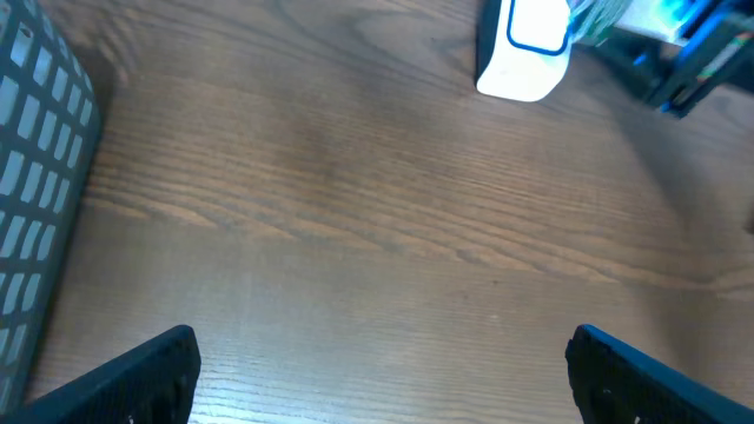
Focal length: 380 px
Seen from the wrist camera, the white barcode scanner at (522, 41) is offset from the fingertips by fifteen centimetres right.
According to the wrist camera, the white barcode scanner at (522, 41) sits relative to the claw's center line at six centimetres up.
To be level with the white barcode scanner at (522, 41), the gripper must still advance thirty-seven centimetres.
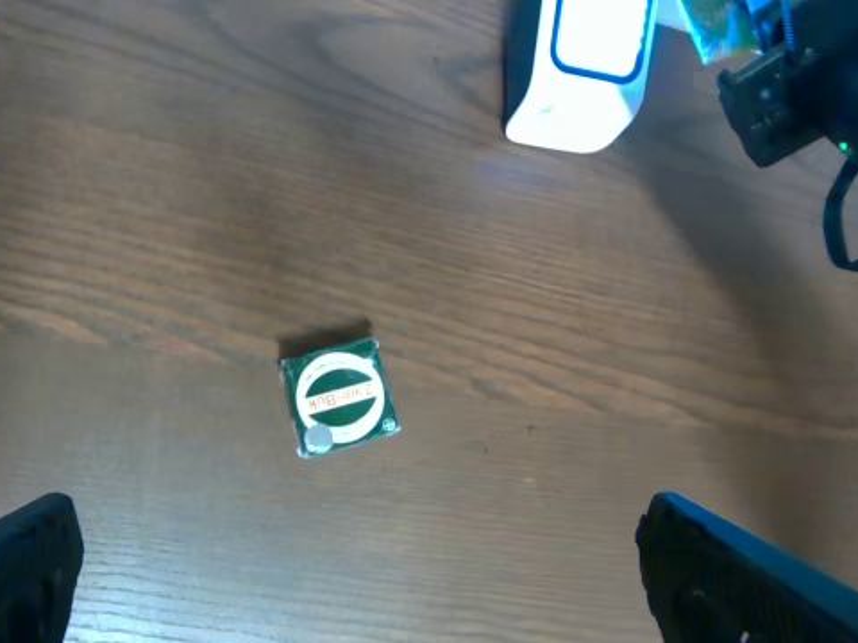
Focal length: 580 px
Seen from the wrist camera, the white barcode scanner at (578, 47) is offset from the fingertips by fifteen centimetres right.
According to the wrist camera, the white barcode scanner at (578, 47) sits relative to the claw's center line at seven centimetres up.
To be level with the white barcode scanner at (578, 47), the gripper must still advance thirty-seven centimetres.
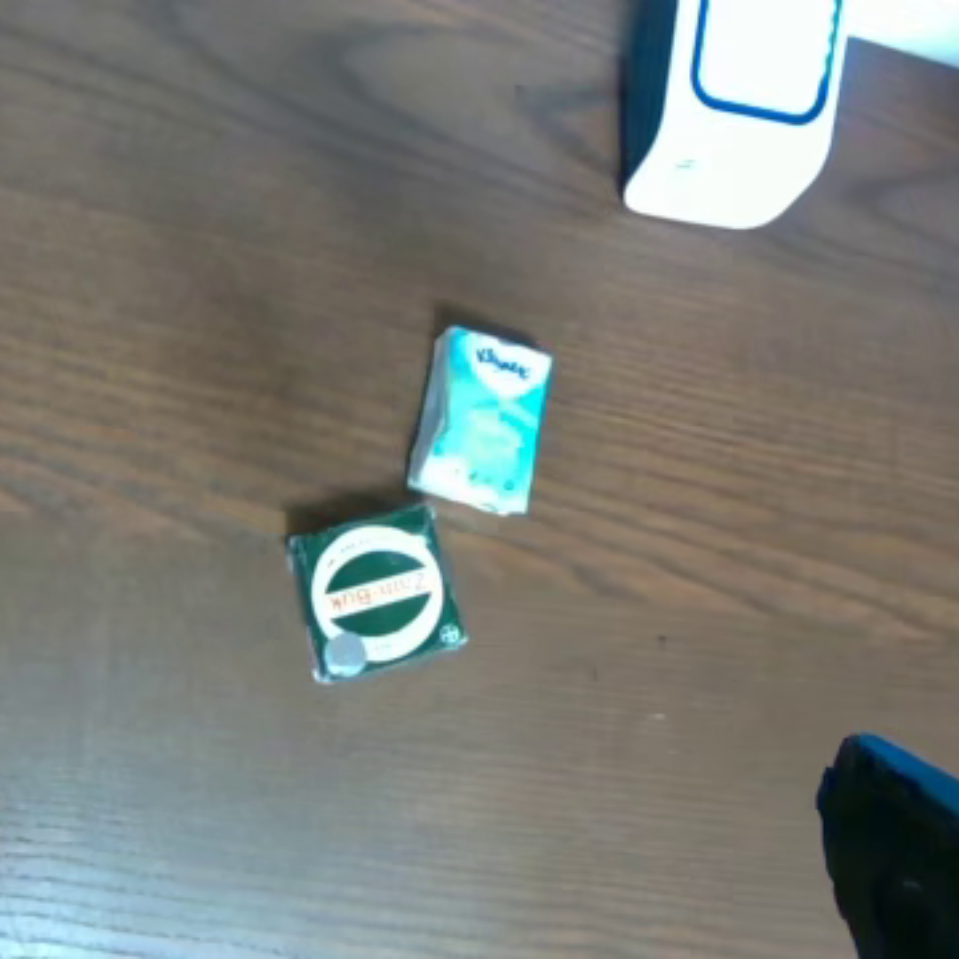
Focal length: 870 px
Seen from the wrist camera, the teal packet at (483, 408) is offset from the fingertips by four centimetres right.
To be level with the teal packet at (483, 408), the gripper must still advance twenty-eight centimetres.
